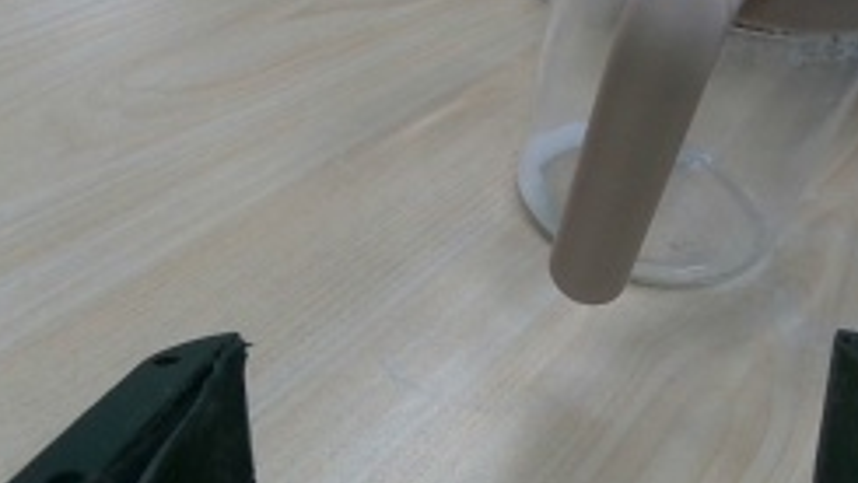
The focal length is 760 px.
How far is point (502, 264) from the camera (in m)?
0.205
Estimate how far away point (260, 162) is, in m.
0.219
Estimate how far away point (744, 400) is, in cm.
18.5
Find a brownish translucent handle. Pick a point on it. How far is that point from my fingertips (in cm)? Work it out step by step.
Where the fingertips would meet: pixel (541, 369), depth ~ 11.4 cm
Brownish translucent handle: pixel (681, 12), depth ~ 12.7 cm
Ahead = object depth - fingertip depth = 12.7 - 11.4 = 1.3 cm
Right of the fingertips ~ 2.5 cm
Down from the fingertips ~ -5.9 cm
Distance = sqrt(ahead**2 + right**2 + down**2) = sqrt(1.3**2 + 2.5**2 + (-5.9)**2) = 6.5 cm
